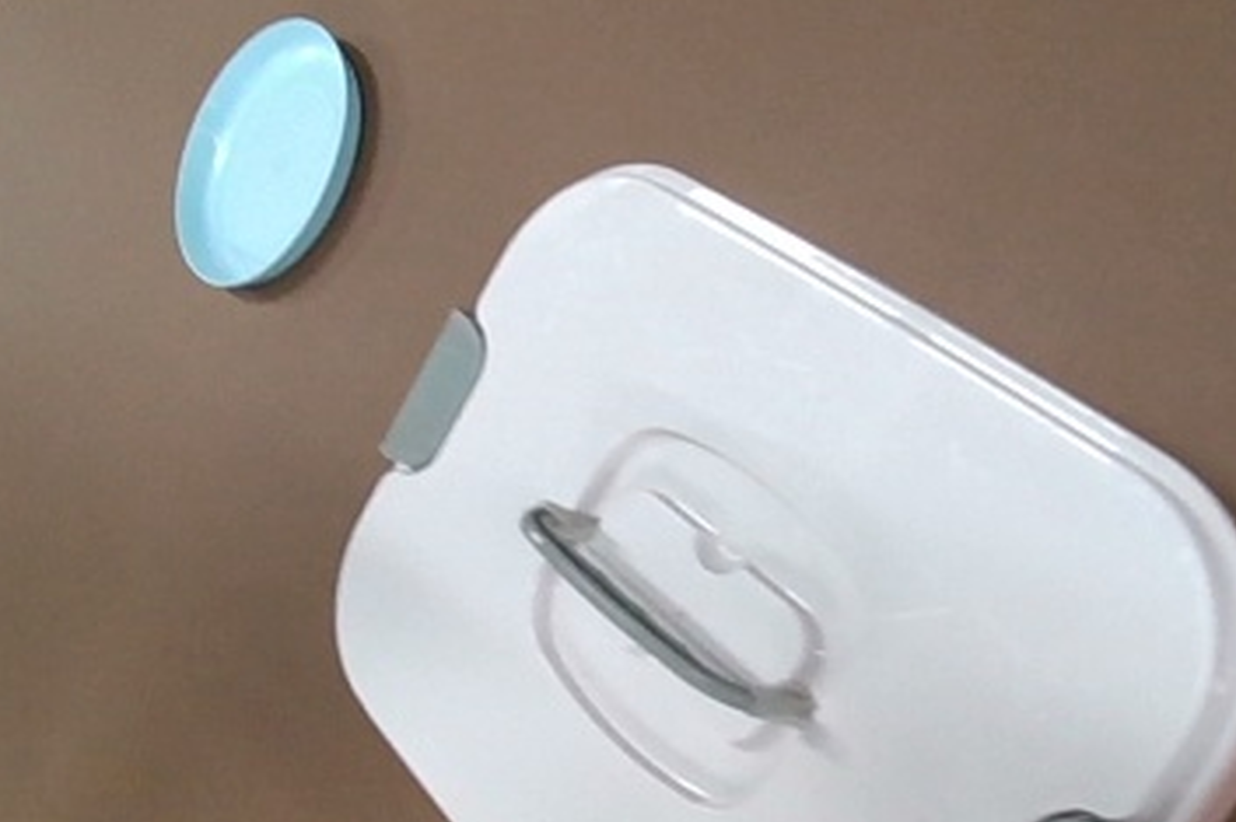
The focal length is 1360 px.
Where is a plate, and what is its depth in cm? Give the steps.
Location: (271, 148)
Endpoints: (206, 280), (329, 36)
Size in pixels = sqrt((329 - 206)**2 + (280 - 36)**2) = 273 px
True size ~ 18.4 cm
Distance from the camera = focal length * true size / size in pixels = 1360 * 18.4 / 273 = 91.7 cm
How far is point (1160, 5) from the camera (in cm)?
55.2
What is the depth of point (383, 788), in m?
0.75
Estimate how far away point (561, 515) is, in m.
0.46
